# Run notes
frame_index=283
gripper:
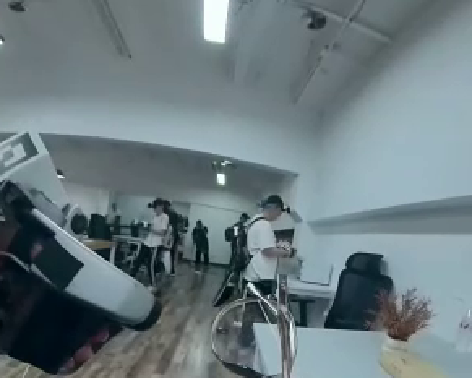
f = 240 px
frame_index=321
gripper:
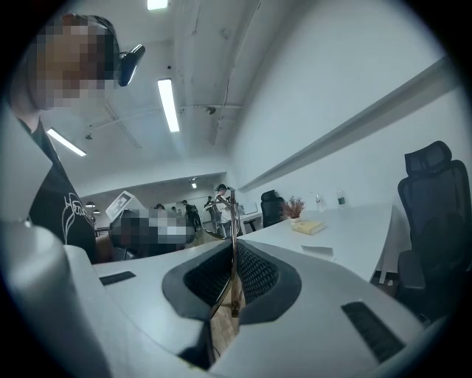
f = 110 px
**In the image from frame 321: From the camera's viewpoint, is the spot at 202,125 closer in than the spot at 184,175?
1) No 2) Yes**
2

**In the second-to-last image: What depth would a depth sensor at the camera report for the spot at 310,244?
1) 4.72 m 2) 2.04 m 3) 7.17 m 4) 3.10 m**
4

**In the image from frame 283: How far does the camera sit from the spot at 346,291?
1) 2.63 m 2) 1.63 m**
2

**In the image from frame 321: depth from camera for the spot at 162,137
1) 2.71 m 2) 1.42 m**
1

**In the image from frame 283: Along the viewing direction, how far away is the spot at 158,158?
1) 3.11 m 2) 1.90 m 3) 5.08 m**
3

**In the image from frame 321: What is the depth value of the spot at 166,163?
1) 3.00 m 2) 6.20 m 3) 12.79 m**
1

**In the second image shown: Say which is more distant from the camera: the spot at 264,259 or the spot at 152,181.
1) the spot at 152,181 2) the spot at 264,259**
1

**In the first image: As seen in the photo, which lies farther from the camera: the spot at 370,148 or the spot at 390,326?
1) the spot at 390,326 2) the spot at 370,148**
2

